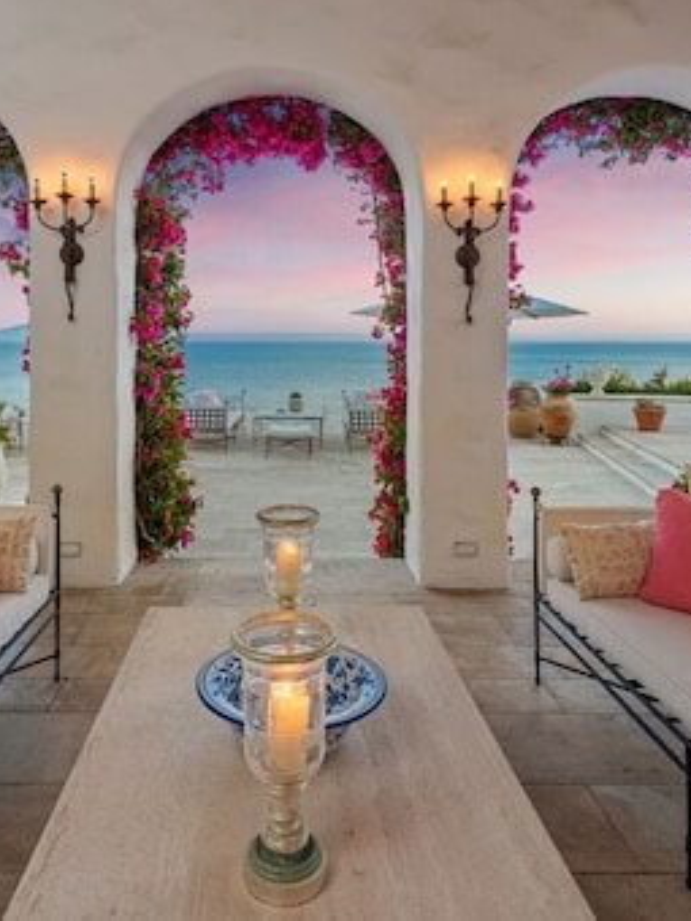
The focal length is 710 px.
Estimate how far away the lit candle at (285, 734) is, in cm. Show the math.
Edges: (290, 680), (286, 777)
True span ≈ 15.9 cm
Span in the image = sqrt((290 - 286)^2 + (777 - 680)^2) = 97 px
Depth = focal length * true span / span in the image = 710 * 15.9 / 97 = 116.4 cm
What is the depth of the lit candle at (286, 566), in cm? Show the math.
Edges: (288, 539), (288, 601)
True span ≈ 16.4 cm
Span in the image = 601 - 539 = 62 px
Depth = focal length * true span / span in the image = 710 * 16.4 / 62 = 187.8 cm
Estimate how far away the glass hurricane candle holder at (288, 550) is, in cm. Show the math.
Edges: (288, 503), (288, 610)
True span ≈ 28.6 cm
Span in the image = 610 - 503 = 107 px
Depth = focal length * true span / span in the image = 710 * 28.6 / 107 = 189.8 cm
